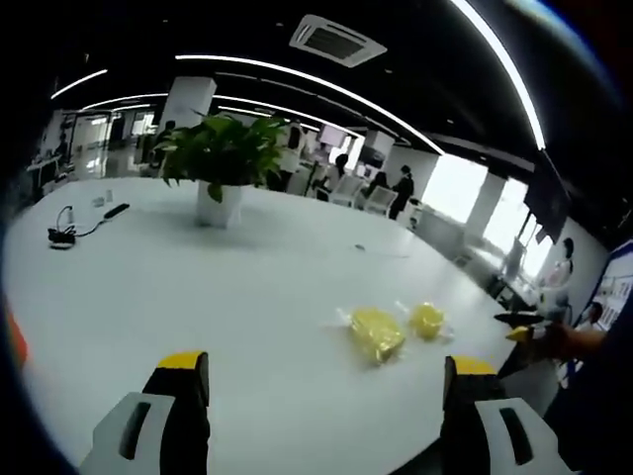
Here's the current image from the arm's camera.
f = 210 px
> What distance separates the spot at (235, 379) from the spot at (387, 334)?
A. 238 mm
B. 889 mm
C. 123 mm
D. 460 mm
A. 238 mm
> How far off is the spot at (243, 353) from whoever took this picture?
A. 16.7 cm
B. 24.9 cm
B. 24.9 cm
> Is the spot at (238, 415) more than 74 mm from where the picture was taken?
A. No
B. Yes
B. Yes
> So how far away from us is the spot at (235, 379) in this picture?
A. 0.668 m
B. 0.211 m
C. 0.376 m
B. 0.211 m
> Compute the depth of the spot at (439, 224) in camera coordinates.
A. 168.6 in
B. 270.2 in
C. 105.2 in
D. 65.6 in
D. 65.6 in
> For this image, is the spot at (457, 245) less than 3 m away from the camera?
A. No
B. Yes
B. Yes
